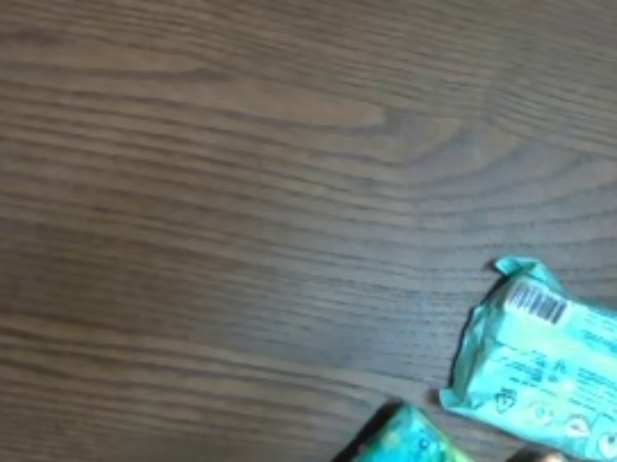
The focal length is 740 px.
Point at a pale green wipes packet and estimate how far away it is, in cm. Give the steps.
Pixel: (577, 376)
Edge pixels: (562, 449), (616, 312)
Size in pixels = √((616 - 562)² + (449 - 312)²) = 147 px
Physical size ≈ 6.6 cm
Distance = focal length · physical size / size in pixels = 740 · 6.6 / 147 = 33.2 cm
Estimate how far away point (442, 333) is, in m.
0.344
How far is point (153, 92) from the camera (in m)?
0.324
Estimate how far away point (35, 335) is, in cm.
31.3
